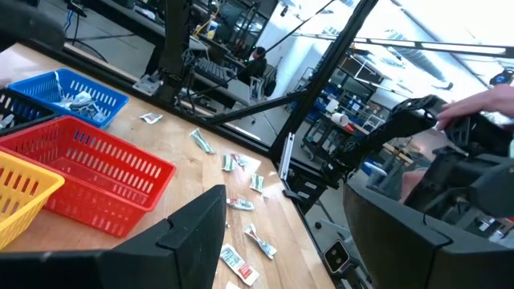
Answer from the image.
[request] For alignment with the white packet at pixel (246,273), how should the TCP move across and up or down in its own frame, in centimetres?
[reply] left 2.6, down 21.3
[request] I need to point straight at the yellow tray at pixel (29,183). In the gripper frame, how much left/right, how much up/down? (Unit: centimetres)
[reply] left 21.7, down 5.4
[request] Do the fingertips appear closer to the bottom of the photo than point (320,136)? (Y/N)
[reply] Y.
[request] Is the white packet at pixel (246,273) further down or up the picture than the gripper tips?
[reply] Down.
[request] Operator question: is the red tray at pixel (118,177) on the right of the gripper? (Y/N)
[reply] N.
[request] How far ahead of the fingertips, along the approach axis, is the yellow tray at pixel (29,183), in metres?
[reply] 0.109
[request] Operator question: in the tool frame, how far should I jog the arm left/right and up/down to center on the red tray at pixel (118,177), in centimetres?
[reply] left 20.2, down 10.4
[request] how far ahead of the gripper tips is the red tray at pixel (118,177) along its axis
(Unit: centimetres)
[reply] 22.0
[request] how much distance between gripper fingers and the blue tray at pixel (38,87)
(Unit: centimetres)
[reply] 43.3
